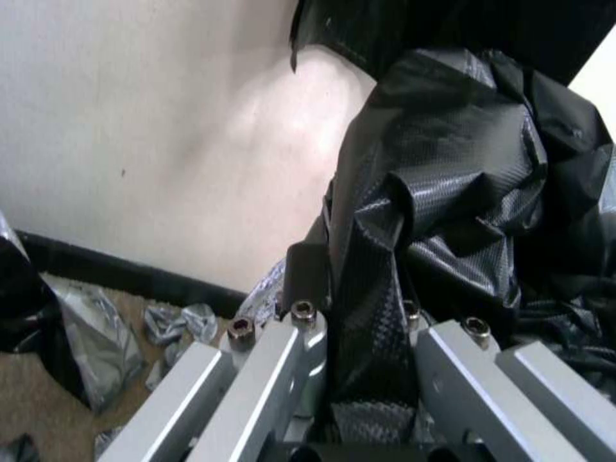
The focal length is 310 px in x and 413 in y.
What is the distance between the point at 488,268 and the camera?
0.383 ft

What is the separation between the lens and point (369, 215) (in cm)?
10.0

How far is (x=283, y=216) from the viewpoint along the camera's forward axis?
0.448m

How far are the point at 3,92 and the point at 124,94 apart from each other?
0.114 m

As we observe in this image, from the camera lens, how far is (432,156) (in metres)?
0.107

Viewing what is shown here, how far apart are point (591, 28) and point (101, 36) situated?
1.371ft

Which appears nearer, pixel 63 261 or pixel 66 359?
pixel 66 359

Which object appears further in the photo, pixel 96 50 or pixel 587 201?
pixel 96 50

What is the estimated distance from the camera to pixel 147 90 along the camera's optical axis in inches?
12.95

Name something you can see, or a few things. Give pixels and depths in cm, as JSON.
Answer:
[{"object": "trash bag", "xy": [449, 193], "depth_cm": 10.3}]

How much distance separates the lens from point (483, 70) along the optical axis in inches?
5.31

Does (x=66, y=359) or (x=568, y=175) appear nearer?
(x=568, y=175)

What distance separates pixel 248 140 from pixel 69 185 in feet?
0.724

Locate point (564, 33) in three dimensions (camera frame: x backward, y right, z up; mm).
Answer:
(-240, 200, 117)

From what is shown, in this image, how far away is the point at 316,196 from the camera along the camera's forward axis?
438 millimetres

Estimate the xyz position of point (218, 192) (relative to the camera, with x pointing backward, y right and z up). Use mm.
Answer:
(-411, -119, 39)

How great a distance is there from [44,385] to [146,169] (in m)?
0.226

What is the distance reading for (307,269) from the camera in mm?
110
